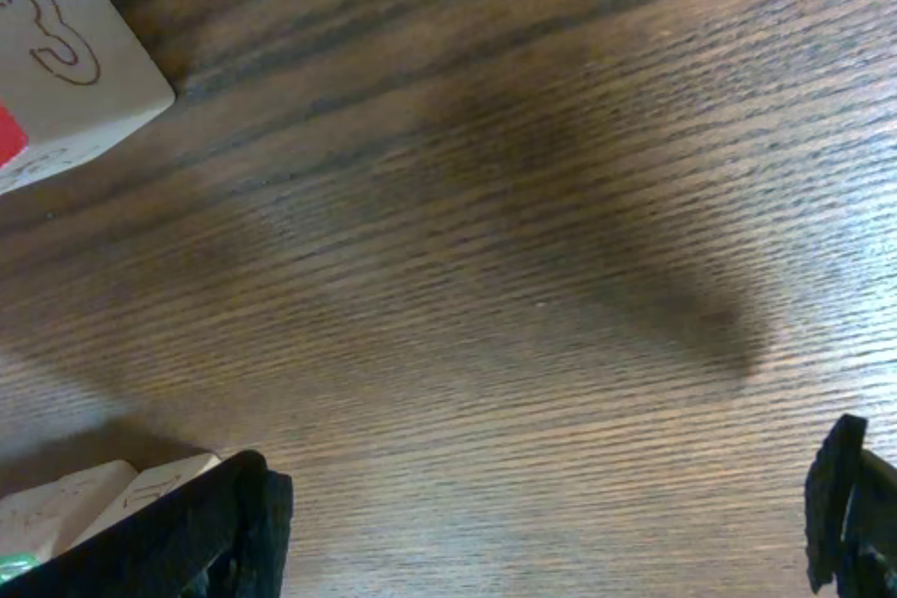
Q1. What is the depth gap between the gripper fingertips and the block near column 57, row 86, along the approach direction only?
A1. Looks like 2.0 centimetres.

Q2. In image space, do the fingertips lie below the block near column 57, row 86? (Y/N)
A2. Y.

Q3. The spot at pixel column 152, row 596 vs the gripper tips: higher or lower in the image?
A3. The spot at pixel column 152, row 596 is lower in the image.

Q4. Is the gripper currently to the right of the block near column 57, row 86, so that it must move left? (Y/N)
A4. Y

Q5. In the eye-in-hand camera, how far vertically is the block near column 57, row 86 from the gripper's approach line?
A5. Estimate: 6.0 centimetres up.

